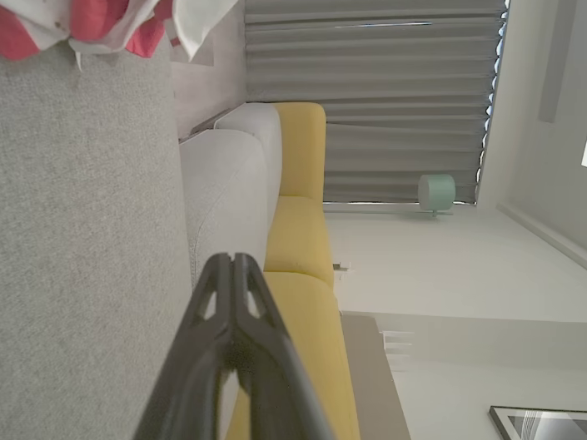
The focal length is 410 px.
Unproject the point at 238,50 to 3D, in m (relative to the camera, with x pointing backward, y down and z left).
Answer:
(-3.106, -1.288, 0.418)

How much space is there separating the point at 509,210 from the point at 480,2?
169.6 centimetres

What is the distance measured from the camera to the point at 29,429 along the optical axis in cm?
15.5

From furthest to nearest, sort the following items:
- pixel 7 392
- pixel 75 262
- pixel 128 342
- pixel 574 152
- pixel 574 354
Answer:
pixel 574 152
pixel 574 354
pixel 128 342
pixel 75 262
pixel 7 392

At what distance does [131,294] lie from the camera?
25.4cm

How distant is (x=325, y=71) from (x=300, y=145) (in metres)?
1.027

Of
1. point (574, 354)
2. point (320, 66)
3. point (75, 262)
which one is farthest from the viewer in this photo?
point (320, 66)

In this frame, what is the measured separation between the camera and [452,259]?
9.187ft

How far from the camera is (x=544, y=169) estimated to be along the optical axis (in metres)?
3.440

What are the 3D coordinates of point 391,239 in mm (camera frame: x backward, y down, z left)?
(-3126, 144, -704)

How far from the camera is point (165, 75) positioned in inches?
13.53

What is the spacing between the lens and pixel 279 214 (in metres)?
2.528

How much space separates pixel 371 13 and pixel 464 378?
9.137ft

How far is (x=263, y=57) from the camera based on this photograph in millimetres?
3528

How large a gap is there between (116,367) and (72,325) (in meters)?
0.058

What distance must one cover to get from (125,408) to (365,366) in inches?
63.27

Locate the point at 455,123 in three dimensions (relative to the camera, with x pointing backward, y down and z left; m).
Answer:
(-3.728, -0.817, -1.352)

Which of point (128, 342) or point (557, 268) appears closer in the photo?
point (128, 342)

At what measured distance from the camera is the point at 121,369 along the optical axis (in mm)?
239

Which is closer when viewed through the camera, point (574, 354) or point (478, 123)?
point (574, 354)

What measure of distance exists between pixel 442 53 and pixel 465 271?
190.3cm

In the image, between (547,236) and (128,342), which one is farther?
(547,236)

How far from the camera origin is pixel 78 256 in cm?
19.2
